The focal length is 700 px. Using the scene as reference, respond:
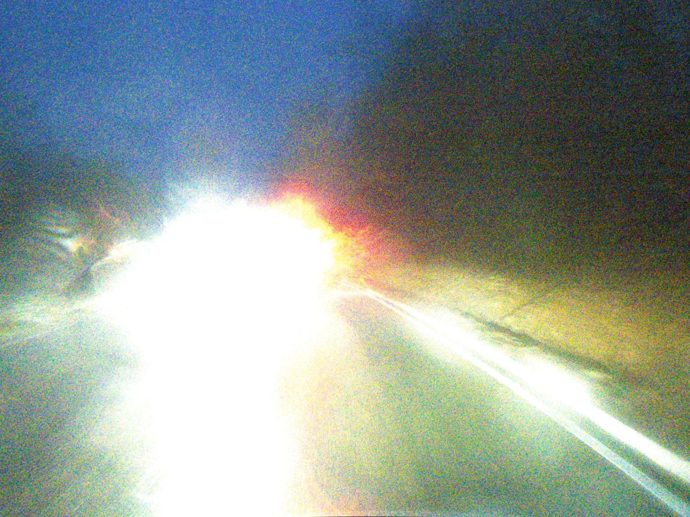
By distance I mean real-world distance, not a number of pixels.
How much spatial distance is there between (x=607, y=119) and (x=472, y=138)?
7553 mm

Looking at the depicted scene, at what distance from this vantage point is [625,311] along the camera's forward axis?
10745mm

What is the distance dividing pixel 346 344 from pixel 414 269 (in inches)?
727

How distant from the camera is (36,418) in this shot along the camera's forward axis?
6.64 meters

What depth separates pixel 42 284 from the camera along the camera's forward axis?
2374 centimetres

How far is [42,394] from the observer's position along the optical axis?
25.1 feet

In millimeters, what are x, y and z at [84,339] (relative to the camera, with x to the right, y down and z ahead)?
(-4425, 1315, 12016)

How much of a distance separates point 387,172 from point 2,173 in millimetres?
25280

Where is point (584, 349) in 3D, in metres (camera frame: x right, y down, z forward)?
(3.68, 1.33, 10.57)

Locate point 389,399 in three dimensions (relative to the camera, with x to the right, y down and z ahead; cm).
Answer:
(48, 146, 752)

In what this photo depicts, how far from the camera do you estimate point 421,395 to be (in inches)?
305

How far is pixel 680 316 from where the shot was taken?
9.21 metres

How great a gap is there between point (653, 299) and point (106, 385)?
26.0ft

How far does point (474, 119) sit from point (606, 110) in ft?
26.3

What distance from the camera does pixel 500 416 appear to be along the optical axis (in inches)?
270

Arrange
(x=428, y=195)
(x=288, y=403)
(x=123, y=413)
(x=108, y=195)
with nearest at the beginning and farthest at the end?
(x=123, y=413) < (x=288, y=403) < (x=428, y=195) < (x=108, y=195)

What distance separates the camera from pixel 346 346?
11.4 m

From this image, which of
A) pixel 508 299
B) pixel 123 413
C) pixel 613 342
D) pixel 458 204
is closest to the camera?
pixel 123 413

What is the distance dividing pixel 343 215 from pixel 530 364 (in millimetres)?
56280

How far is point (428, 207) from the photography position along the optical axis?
36841mm

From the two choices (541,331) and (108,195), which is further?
(108,195)

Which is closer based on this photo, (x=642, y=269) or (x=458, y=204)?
(x=642, y=269)

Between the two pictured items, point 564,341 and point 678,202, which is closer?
point 564,341
